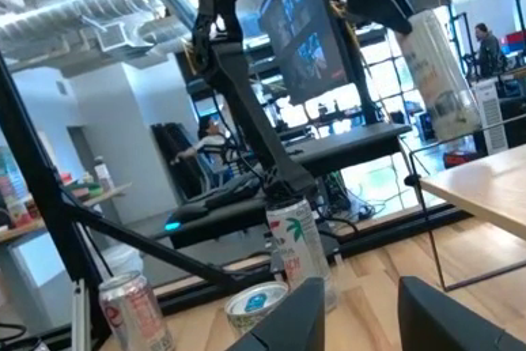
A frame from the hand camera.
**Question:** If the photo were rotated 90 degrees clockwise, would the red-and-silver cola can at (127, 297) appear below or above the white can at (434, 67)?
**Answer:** above

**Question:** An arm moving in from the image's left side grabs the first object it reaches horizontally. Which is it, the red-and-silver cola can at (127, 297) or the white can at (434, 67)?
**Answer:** the red-and-silver cola can

